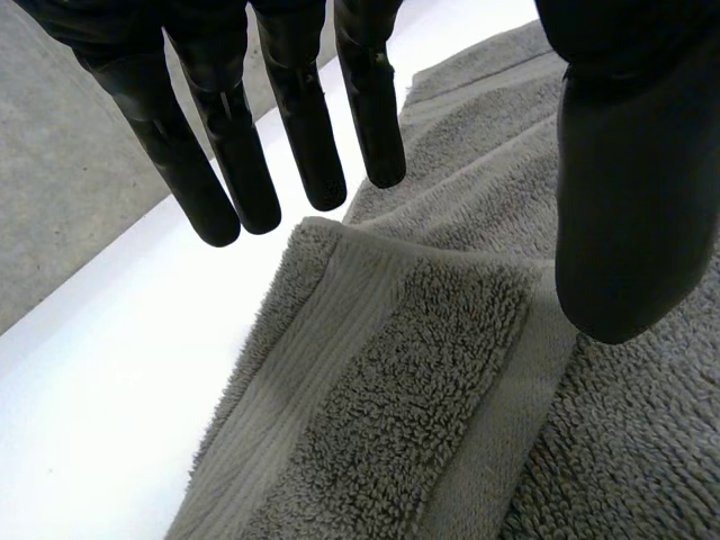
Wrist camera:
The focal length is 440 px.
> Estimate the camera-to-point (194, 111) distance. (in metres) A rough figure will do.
0.61 m
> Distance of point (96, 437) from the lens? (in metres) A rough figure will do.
0.28 m
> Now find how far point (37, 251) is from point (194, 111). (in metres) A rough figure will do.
0.27 m
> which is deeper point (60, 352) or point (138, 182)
point (138, 182)
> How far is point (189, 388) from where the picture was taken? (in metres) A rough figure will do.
0.27 m
